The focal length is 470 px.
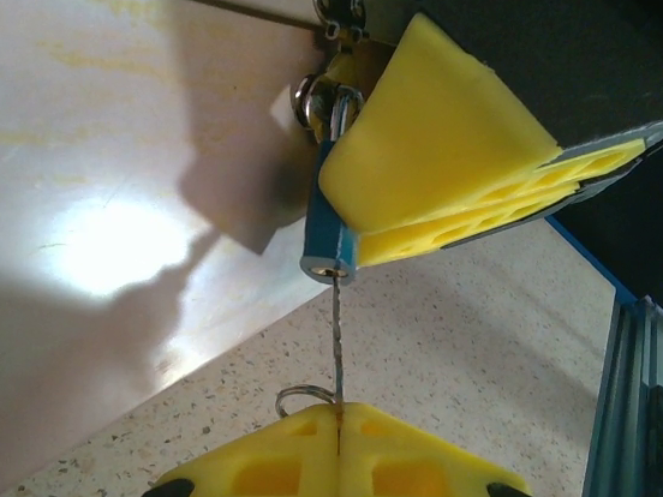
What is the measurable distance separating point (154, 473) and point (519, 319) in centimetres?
33.0

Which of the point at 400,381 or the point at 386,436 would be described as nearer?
the point at 386,436

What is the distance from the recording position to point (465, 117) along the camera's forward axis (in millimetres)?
82

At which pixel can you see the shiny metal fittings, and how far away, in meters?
[330, 10], 0.097 meters

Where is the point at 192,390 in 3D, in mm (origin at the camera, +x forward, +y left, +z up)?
(210, 63, -64)

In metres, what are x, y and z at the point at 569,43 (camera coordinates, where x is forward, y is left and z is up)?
(0.084, -0.043, 0.037)

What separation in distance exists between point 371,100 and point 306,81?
0.065 feet

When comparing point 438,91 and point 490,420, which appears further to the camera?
point 490,420

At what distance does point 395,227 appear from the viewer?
0.090m

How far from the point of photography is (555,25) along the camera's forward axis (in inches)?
3.31

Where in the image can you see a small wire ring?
(298, 395)

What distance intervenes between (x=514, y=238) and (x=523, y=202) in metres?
0.446

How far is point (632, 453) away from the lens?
14.38 inches

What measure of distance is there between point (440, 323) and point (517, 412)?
0.264 feet

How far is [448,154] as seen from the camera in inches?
3.30

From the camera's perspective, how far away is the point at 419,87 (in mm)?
85

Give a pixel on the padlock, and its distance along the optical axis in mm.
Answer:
(329, 231), 92 mm

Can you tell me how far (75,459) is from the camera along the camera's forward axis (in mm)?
168

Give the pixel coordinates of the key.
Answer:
(335,327)

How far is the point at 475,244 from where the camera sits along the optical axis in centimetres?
45.8

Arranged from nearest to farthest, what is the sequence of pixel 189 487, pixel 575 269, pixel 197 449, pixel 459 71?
pixel 189 487 → pixel 459 71 → pixel 197 449 → pixel 575 269
